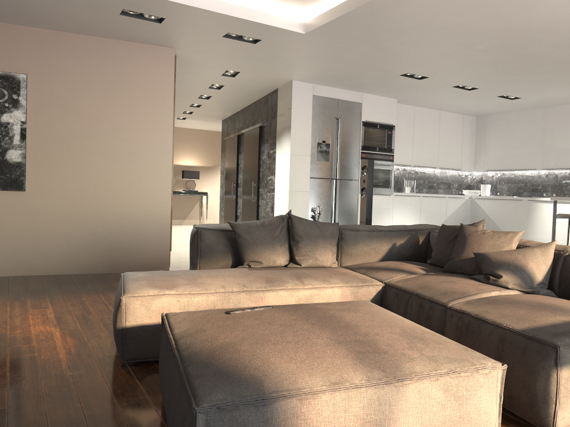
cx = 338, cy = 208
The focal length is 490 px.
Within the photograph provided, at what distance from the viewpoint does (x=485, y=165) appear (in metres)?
9.10

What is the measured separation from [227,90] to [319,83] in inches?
63.9

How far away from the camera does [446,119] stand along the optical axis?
8.84 m

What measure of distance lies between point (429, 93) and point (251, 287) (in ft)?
17.5

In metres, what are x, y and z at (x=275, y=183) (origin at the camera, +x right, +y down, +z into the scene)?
(-0.95, -0.38, 7.37)

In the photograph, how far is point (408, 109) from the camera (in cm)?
833

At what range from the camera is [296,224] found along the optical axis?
3428mm

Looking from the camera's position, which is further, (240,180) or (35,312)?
(240,180)

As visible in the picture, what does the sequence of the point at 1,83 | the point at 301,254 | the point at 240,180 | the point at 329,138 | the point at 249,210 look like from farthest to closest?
the point at 240,180
the point at 249,210
the point at 329,138
the point at 1,83
the point at 301,254

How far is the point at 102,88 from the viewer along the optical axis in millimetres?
5178

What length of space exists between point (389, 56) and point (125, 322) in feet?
13.4

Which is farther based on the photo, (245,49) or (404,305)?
(245,49)

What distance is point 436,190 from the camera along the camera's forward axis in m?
9.24

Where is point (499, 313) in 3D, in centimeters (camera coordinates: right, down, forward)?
(76, 50, 231)

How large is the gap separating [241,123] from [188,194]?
147 inches

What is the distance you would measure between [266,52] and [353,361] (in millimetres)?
4589

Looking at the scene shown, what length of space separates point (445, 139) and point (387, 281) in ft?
20.2

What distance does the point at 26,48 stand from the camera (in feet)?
16.0

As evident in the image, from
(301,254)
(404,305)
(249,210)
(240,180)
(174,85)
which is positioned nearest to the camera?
(404,305)

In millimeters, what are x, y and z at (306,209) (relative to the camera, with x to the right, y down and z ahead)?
(-464, 10, 7008)

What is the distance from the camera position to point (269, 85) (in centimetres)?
722

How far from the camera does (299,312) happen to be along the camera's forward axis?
6.70ft

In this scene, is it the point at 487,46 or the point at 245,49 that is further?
the point at 245,49
